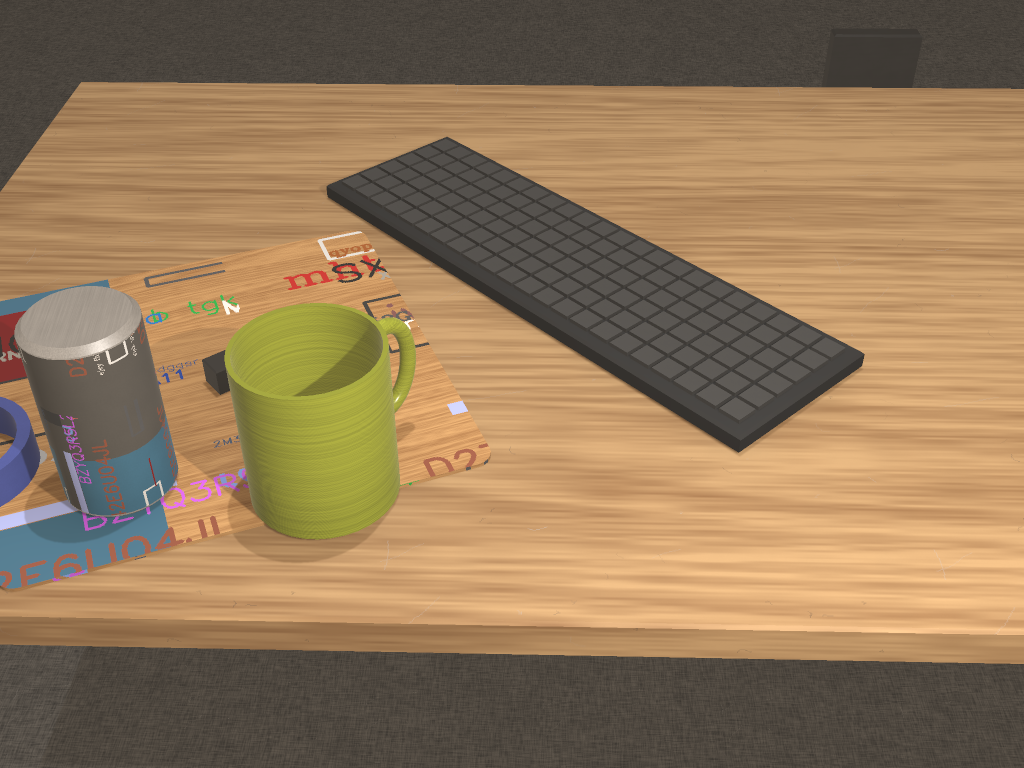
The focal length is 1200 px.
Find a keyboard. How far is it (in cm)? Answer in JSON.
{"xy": [603, 290], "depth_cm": 85.5}
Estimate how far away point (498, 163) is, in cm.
101.2
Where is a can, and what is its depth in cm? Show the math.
Position in the image: (98, 399)
Edge pixels: (69, 289), (125, 514)
Size in the image = sqrt((125 - 69)**2 + (514 - 289)**2) = 232 px
True size ~ 13.2 cm
Depth = focal length * true size / size in the image = 1200 * 13.2 / 232 = 68.3 cm
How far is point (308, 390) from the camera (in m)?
0.723
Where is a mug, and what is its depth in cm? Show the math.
Position in the image: (325, 437)
Edge pixels: (310, 303), (353, 531)
Size in the image = sqrt((353 - 310)**2 + (531 - 303)**2) = 232 px
True size ~ 13.3 cm
Depth = focal length * true size / size in the image = 1200 * 13.3 / 232 = 68.8 cm
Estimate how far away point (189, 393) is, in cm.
78.8
